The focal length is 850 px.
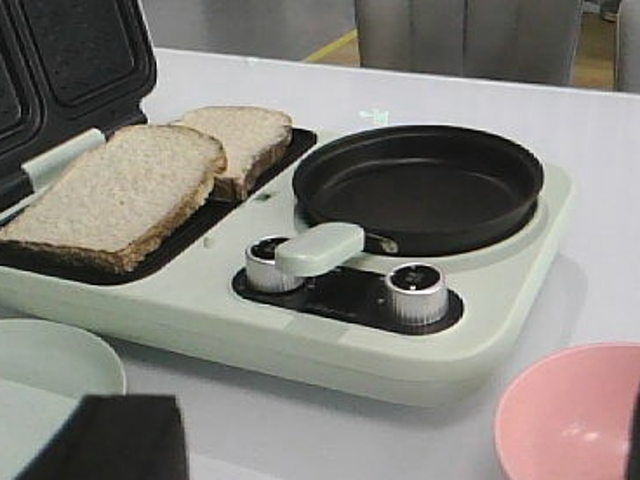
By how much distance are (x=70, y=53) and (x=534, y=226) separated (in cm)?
37.4

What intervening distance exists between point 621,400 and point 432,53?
1.53 metres

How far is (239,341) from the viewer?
464 mm

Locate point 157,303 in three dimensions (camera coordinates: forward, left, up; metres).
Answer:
(0.480, 0.089, -0.035)

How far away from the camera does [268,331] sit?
45.0 centimetres

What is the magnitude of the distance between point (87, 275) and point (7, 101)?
0.17 m

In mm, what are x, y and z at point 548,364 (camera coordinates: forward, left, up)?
(398, -108, -59)

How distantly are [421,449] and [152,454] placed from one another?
13.78 inches

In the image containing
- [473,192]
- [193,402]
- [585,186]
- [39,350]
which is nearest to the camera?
[193,402]

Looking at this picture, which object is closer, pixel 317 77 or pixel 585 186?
pixel 585 186

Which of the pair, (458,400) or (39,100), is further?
(39,100)

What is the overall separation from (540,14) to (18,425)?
1.47 metres

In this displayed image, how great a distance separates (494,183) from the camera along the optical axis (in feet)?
1.90

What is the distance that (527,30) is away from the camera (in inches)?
68.70

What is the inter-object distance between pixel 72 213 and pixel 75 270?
0.05 meters

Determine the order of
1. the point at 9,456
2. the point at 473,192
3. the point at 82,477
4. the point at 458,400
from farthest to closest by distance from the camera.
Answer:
the point at 473,192, the point at 9,456, the point at 458,400, the point at 82,477

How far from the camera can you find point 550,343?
0.51m

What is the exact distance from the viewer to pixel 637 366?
402 mm

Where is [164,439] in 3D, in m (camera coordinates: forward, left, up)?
(0.112, 0.020, -0.025)

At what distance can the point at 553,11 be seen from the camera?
1.67 metres

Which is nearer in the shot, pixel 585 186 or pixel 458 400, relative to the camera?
pixel 458 400

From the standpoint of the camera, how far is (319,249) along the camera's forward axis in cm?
43.5

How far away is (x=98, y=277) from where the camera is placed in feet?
1.66
